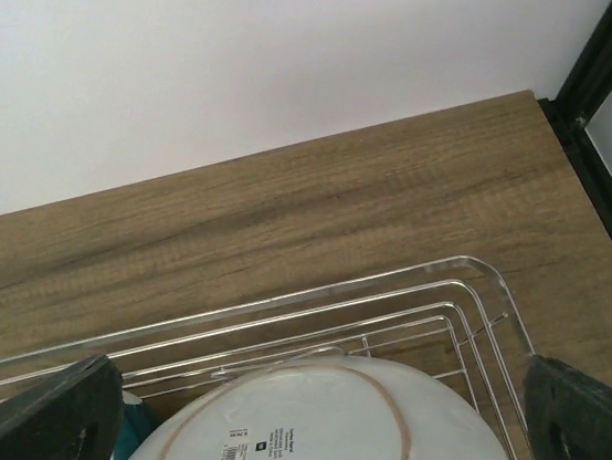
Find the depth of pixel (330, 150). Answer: about 42.1cm
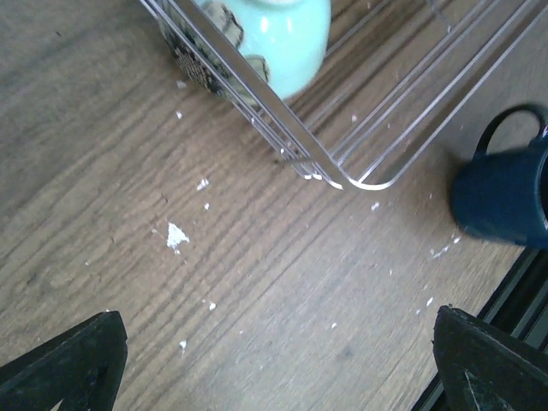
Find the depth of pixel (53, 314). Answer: about 21.8cm
